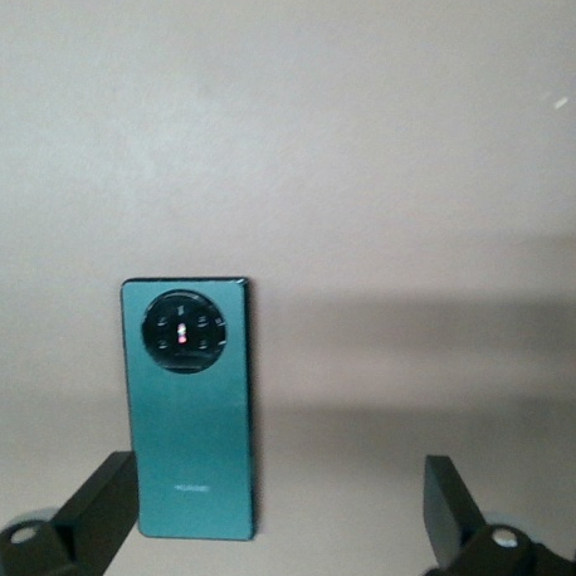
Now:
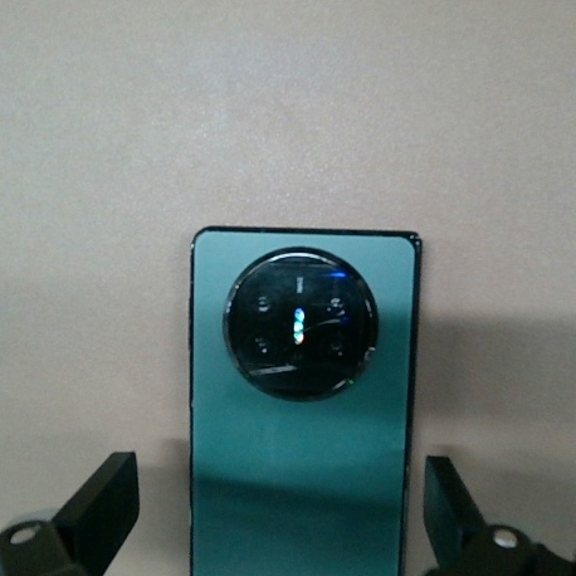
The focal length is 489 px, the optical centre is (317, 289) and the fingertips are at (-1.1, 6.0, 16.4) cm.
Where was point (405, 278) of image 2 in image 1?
[239, 304]
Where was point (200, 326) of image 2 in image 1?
[128, 336]
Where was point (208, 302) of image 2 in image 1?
[131, 322]
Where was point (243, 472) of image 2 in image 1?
[159, 414]
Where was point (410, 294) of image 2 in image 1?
[243, 312]
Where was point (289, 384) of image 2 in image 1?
[180, 365]
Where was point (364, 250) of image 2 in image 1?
[215, 289]
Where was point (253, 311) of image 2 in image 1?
[156, 325]
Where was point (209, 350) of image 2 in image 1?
[134, 349]
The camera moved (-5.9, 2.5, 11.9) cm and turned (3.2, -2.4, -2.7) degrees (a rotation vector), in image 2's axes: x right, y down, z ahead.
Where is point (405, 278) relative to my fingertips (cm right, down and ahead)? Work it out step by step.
In image 1: (239, 304)
Lens distortion: small
With the camera's turn undone = (239, 304) rotated by (-3.2, 2.4, 2.7) degrees = (258, 328)
Disparity in x = 258 − 405 = -147 px
Pixels from centre = 258 − 317 = -59 px
Depth = (focal length × move right − pixels from centre × move ahead) ÷ disparity = (489 × (-5.9) − (-59) × 11.9) ÷ (-147) = (-2885.1 − (-702.1)) ÷ (-147) = -2183 ÷ (-147) = 14.9 cm
Right of the camera = (x − centre x) × depth ÷ focal length = (405 − 317) × 14.9 ÷ 489 = 2.7 cm
Down from the camera = (y − centre y) × depth ÷ focal length = (278 − 289) × 14.9 ÷ 489 = -0.3 cm
Offset = (right, down, depth) − fingertips = (2.7, -0.3, 14.9) − (-1.1, 6.0, 16.4) = (3.8, -6.3, -1.5) cm
Would the fingertips close on that exact spot? no
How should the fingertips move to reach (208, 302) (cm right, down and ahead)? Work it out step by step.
In image 1: (131, 322)
Lens distortion: small
With the camera's turn undone = (131, 322) rotated by (-3.2, 2.4, 2.7) degrees = (151, 341)
Disparity in x = 151 − 208 = -57 px
Pixels from centre = 151 − 317 = -166 px
Depth = (focal length × move right − pixels from centre × move ahead) ÷ disparity = (489 × (-5.9) − (-166) × 11.9) ÷ (-57) = (-2885.1 − (-1975.4)) ÷ (-57) = -909.7 ÷ (-57) = 16.0 cm
Right of the camera = (x − centre x) × depth ÷ focal length = (208 − 317) × 16.0 ÷ 489 = -3.6 cm
Down from the camera = (y − centre y) × depth ÷ focal length = (302 − 289) × 16.0 ÷ 489 = 0.4 cm
Offset = (right, down, depth) − fingertips = (-3.6, 0.4, 16.0) − (-1.1, 6.0, 16.4) = (-2.5, -5.6, -0.4) cm
Would the fingertips close on that exact spot? no
